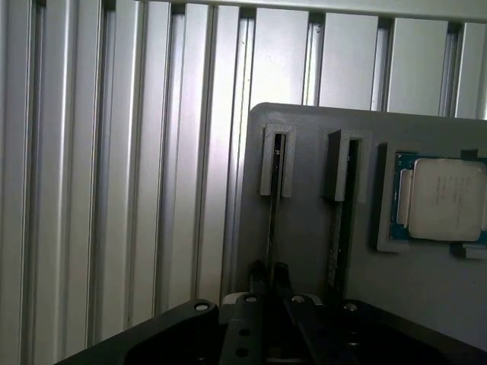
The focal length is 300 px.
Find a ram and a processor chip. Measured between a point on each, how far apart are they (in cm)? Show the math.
Ram: at (272, 220), depth ~ 16.0 cm
Processor chip: at (445, 199), depth ~ 15.1 cm
Difference in the image plane ~ 8.9 cm
Depth difference = 16.0 - 15.1 = 0.9 cm
Straight-line distance = sqrt(difference in the image plane**2 + depth difference**2) = sqrt(8.9**2 + 0.9**2) = 8.9 cm
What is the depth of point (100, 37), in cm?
17.3
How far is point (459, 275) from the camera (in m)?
0.17
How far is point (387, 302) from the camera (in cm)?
16.8
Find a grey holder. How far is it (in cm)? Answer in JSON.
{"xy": [304, 229], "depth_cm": 16.7}
